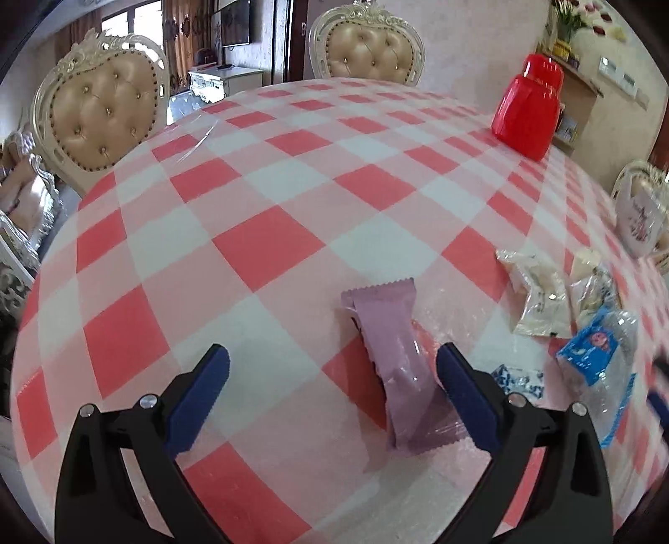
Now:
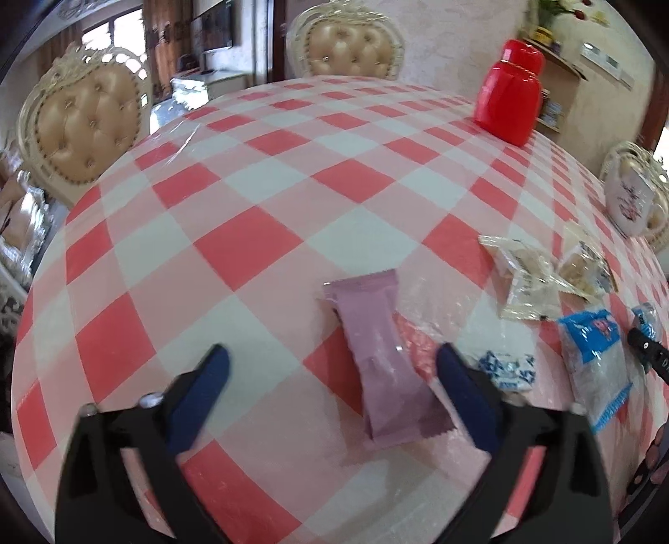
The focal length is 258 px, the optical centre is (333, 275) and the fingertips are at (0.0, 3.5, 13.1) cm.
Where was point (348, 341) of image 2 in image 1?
[368, 350]
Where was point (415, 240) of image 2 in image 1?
[435, 251]
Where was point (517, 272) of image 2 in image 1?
[531, 289]
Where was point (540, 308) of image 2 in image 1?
[551, 325]
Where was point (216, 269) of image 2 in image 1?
[235, 267]
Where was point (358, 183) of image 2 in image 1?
[380, 190]
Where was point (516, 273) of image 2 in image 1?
[530, 289]
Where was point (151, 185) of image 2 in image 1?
[168, 177]
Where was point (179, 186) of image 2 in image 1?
[197, 180]
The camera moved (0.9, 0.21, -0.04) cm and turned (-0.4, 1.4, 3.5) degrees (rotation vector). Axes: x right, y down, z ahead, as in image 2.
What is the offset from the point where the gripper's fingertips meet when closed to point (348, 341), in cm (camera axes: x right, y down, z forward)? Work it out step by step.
Match in image 1: (368, 350)
Lens distortion: too large to triangulate
Estimated depth ≈ 11.4 cm
Right of the camera = (x - centre x) * depth / focal length = (348 - 333) * 11.4 / 258 = 0.7 cm
Down from the camera = (y - centre y) * depth / focal length = (341 - 275) * 11.4 / 258 = 2.9 cm
From the fingertips = (right, down, depth) - fingertips = (0.7, 2.9, 11.4) - (0.0, 3.5, 13.1) = (0.7, -0.6, -1.7) cm
If I closed now, would that point be between the fingertips? yes
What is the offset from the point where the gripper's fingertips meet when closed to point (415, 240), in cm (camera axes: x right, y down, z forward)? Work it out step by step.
Match in image 1: (435, 251)
Lens distortion: too large to triangulate
Estimated depth ≈ 17.6 cm
Right of the camera ≈ 5.9 cm
Down from the camera ≈ -2.4 cm
From the fingertips = (right, down, depth) - fingertips = (5.9, -2.4, 17.6) - (0.0, 3.5, 13.1) = (5.9, -5.9, 4.5) cm
If I closed now, would that point be between the fingertips? no
